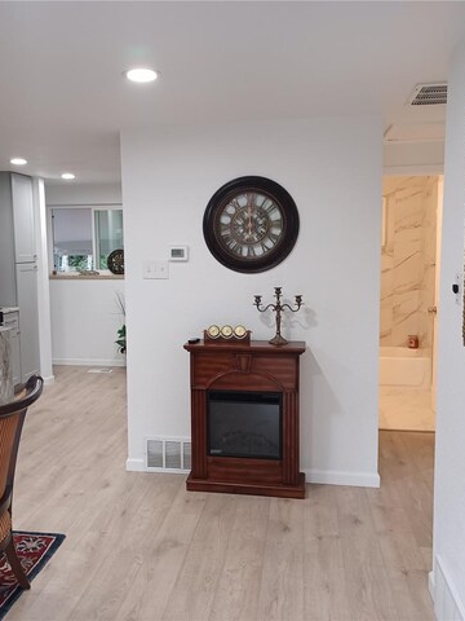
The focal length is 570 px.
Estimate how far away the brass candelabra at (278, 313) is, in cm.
350.8
